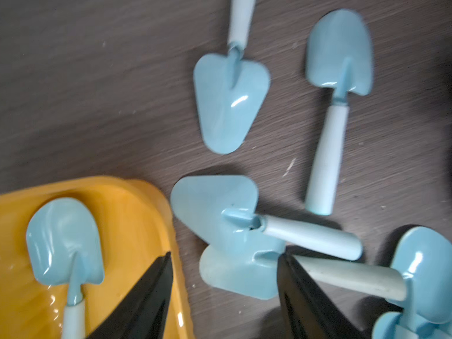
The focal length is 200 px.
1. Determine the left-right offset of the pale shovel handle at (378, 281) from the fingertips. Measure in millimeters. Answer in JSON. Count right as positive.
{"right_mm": 146}
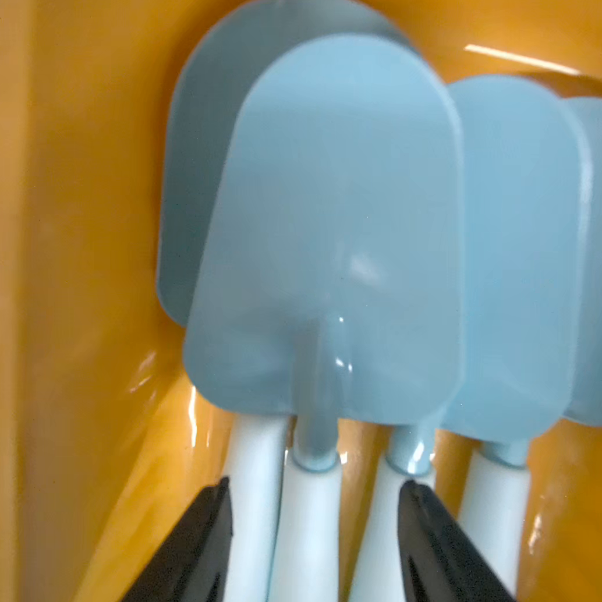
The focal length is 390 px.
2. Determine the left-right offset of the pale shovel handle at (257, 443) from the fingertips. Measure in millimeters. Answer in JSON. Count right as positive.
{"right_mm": -14}
